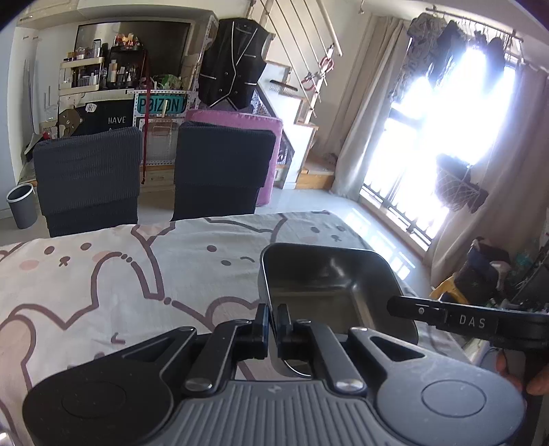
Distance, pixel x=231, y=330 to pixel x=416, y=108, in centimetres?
286.0 centimetres
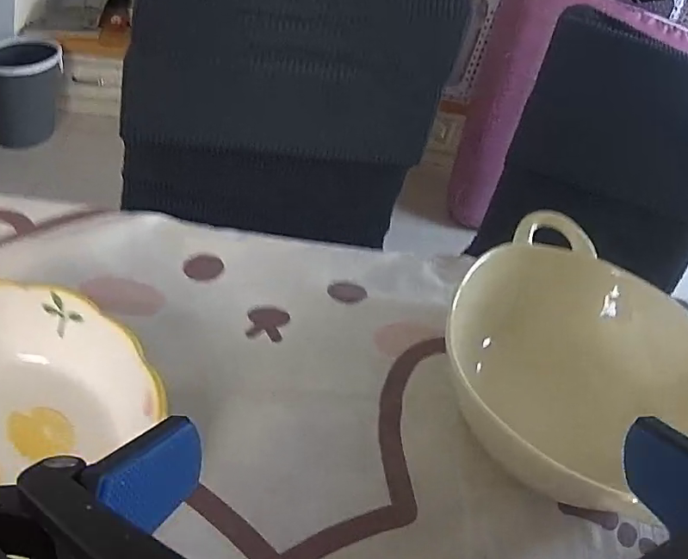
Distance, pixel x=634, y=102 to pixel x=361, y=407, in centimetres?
69.3 centimetres
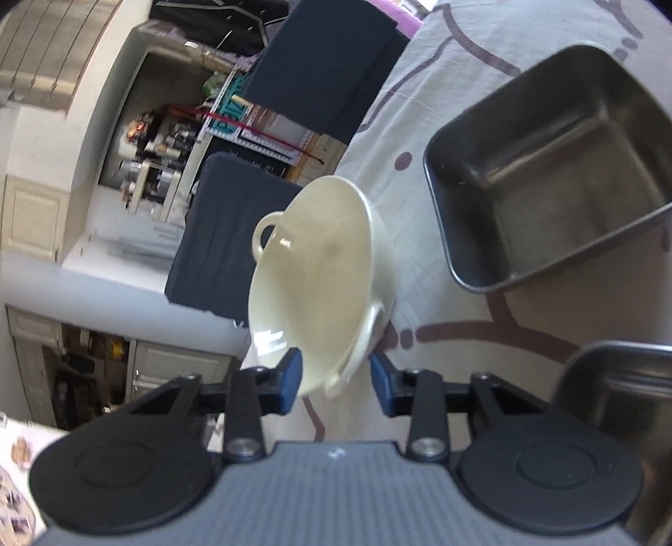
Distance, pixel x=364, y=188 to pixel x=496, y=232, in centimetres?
15.6 centimetres
